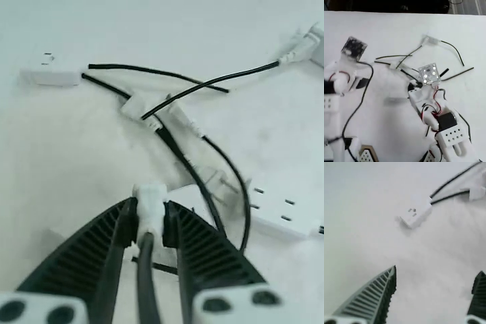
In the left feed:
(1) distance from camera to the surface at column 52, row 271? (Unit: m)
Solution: About 0.087 m from the camera.
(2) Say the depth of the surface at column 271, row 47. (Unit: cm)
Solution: It's roughly 28.5 cm from the lens.
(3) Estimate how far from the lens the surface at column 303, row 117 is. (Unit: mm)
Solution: The camera is 251 mm from the surface at column 303, row 117.
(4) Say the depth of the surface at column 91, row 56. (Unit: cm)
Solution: 28.7 cm or so.
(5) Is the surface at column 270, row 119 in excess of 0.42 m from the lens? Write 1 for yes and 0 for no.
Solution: 0
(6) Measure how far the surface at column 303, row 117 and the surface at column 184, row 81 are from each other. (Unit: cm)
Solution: They're about 10.5 cm apart.
